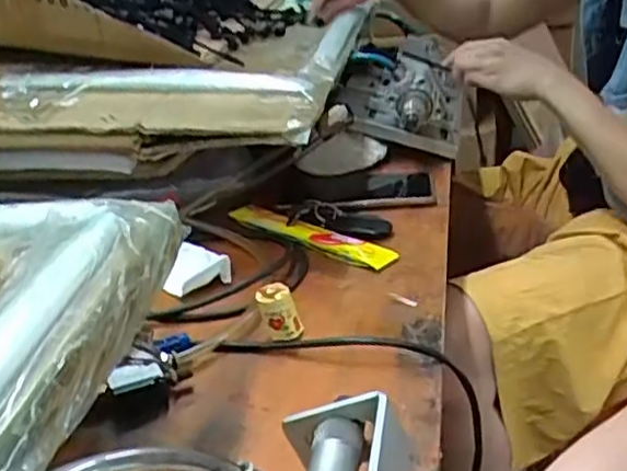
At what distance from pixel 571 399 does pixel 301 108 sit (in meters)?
0.410

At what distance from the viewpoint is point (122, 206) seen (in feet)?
1.333

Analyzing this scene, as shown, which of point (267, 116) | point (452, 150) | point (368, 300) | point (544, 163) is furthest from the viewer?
point (544, 163)

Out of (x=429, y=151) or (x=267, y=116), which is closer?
(x=267, y=116)

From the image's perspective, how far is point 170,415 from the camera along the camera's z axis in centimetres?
47.7

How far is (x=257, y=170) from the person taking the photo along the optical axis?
0.779 m

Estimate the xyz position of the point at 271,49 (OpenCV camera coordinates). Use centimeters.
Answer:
(-5.0, -22.1, 86.6)

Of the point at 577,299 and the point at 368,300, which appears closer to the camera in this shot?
the point at 368,300

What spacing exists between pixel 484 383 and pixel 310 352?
27.0 cm

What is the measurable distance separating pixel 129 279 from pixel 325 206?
42.1cm

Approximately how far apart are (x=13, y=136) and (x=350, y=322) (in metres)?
0.367

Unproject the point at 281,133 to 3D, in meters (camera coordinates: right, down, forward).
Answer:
(-0.027, -0.088, 0.626)

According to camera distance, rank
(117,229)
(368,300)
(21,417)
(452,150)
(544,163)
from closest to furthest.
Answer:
(21,417), (117,229), (368,300), (452,150), (544,163)

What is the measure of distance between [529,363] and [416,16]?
2.075 ft

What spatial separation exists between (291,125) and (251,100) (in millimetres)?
76

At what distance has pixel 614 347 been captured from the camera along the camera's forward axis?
744 mm

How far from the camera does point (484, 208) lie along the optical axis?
115.8cm

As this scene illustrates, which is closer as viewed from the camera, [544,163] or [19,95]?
[19,95]

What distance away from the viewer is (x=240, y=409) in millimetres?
470

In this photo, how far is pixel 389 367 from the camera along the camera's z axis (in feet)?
1.628

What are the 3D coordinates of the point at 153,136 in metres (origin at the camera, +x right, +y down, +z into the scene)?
(-0.142, -0.088, 0.643)

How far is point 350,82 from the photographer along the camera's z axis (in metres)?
1.003

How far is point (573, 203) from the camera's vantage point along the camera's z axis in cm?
110.4
